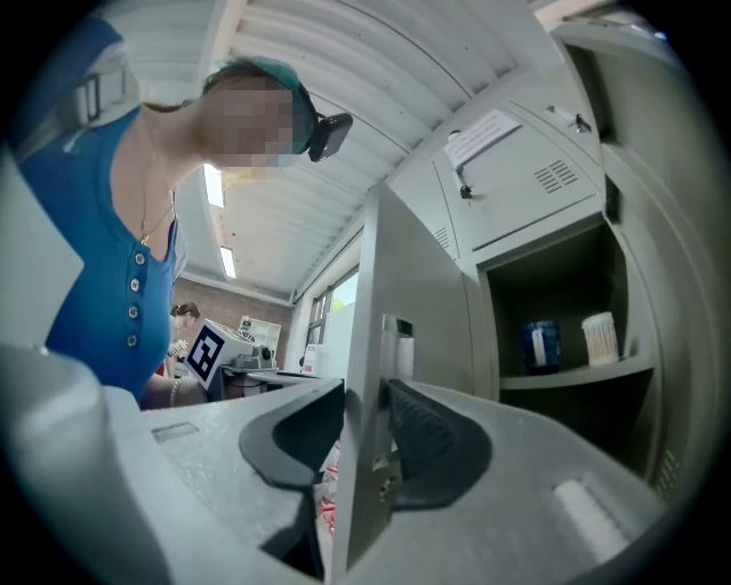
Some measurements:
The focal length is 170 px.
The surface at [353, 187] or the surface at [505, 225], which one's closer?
the surface at [505, 225]

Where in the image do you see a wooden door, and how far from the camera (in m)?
no wooden door in this image

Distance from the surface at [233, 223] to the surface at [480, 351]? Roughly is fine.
around 3.3 m

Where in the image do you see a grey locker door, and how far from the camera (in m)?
[372, 342], 0.1 m

